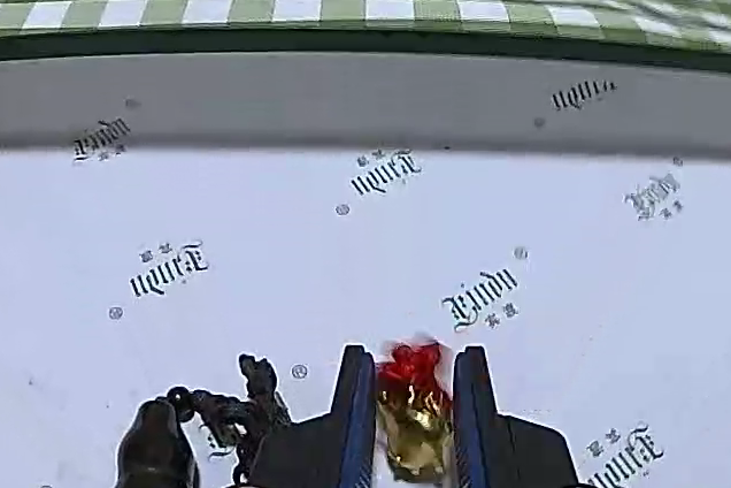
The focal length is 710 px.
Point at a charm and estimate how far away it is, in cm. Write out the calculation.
Position in the image: (412, 405)
Edge pixels: (407, 344), (422, 480)
Span in pixels = √((422 − 407)² + (480 − 344)²) = 137 px
Actual span ≈ 2.7 cm
Depth = focal length × actual span / span in pixels = 710 × 2.7 / 137 = 14.0 cm
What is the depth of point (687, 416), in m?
0.139
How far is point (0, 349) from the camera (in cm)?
13.3
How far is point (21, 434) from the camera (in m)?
0.122
